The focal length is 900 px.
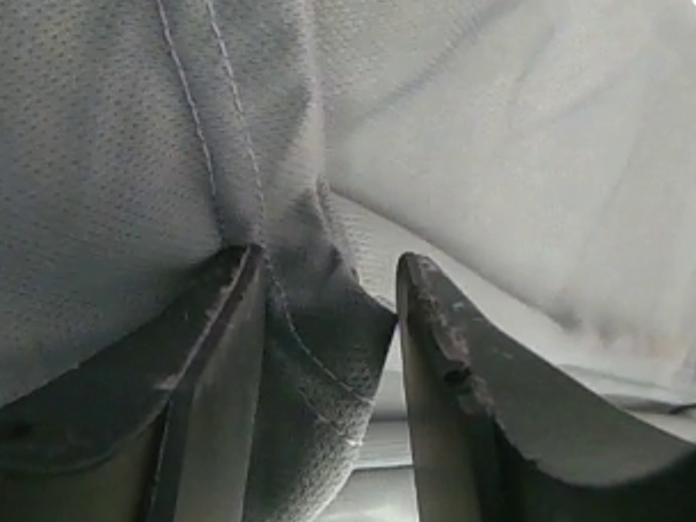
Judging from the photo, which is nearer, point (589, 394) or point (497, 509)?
point (497, 509)

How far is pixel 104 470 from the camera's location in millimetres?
59

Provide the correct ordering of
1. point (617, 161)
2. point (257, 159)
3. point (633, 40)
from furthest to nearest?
point (617, 161)
point (633, 40)
point (257, 159)

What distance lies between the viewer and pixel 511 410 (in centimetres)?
8.4

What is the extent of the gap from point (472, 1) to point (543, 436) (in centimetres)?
10.9

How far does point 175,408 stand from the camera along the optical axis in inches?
3.30

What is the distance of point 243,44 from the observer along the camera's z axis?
129 mm

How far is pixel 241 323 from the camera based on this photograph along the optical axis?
4.61 inches

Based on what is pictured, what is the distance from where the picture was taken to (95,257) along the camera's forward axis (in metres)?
0.13

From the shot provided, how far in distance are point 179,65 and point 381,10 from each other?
3.9cm

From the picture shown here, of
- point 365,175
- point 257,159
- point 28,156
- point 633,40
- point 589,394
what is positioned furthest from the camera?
point 633,40

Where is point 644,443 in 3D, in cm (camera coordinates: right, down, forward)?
(2.4, 1.5, 7.5)

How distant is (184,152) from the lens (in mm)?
135

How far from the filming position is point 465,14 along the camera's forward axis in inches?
6.55

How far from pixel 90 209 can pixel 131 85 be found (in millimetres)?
19

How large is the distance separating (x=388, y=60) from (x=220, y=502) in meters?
0.09

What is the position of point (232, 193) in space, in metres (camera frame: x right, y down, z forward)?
(-0.018, -0.011, 0.142)

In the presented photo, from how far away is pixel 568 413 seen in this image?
0.276ft

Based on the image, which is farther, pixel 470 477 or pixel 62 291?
pixel 62 291

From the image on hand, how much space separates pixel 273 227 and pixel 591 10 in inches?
4.10

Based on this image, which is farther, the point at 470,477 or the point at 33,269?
the point at 33,269

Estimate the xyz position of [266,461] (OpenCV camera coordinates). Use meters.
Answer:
(-0.014, 0.034, 0.159)
